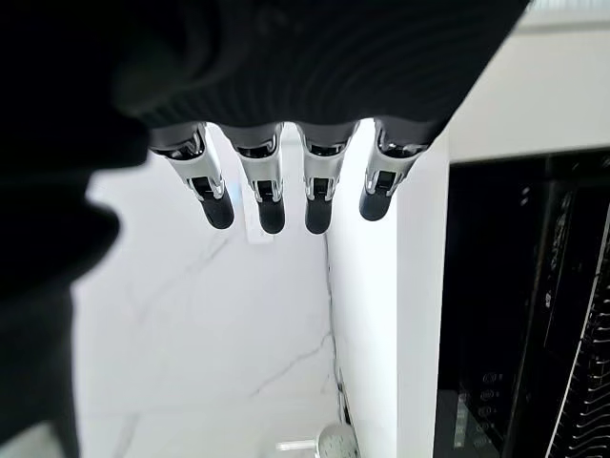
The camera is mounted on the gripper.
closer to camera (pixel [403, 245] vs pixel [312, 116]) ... pixel [312, 116]
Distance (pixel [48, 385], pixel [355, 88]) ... 12 cm
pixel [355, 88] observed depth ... 6 cm
